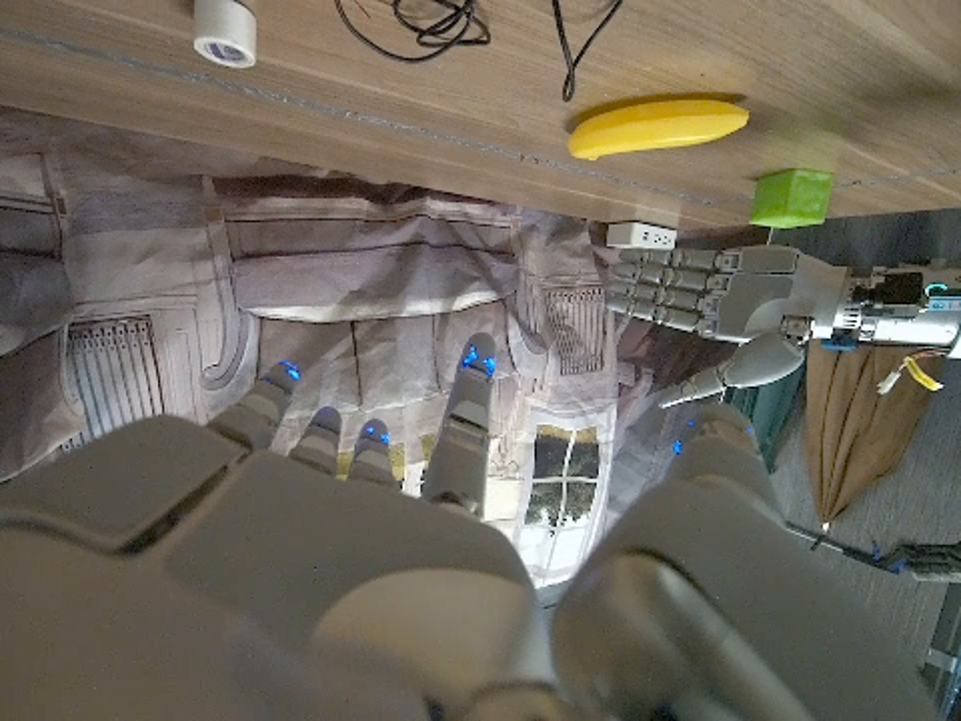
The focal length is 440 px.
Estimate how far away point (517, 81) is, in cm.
38.5
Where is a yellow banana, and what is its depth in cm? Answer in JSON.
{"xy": [655, 129], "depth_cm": 39.4}
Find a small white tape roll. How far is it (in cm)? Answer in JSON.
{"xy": [225, 31], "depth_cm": 30.4}
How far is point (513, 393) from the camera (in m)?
0.979
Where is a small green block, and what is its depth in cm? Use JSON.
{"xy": [799, 193], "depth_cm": 54.9}
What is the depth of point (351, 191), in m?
0.756
